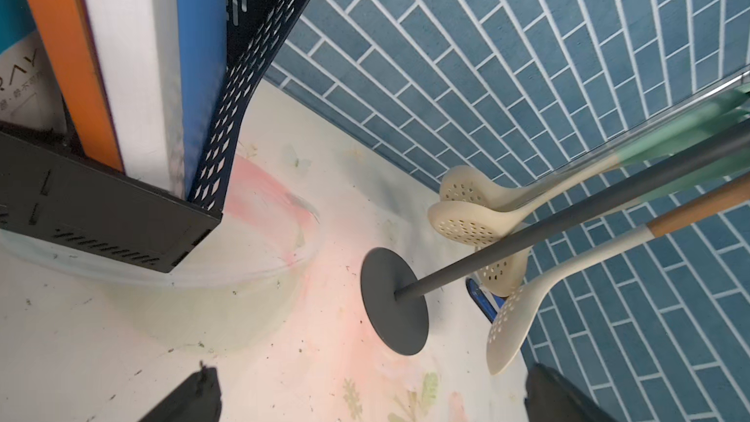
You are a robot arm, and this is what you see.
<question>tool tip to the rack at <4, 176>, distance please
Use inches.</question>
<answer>8.4 inches</answer>
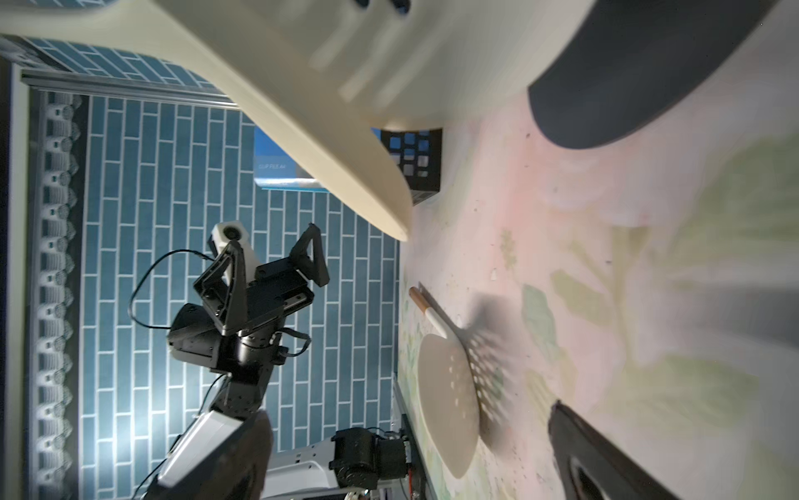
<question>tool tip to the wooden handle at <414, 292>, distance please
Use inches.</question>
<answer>15.9 inches</answer>
